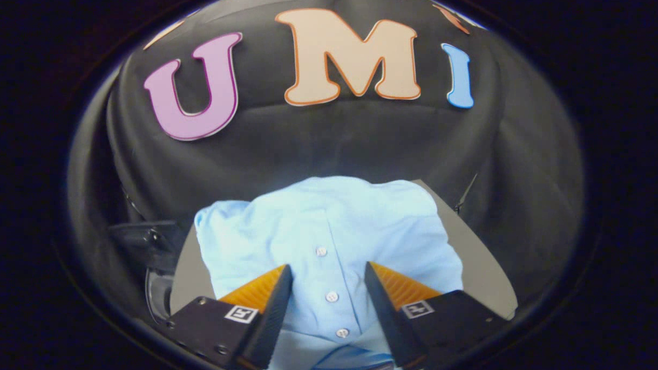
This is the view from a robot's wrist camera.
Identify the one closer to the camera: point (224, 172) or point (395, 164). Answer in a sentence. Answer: Of the two, point (224, 172) and point (395, 164), the one nearest the camera is point (224, 172).
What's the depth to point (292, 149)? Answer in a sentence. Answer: In this image, the depth of point (292, 149) is roughly 46.8 cm.
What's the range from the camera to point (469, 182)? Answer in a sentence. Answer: Relative to the camera, point (469, 182) sits at a depth of 79.2 cm.
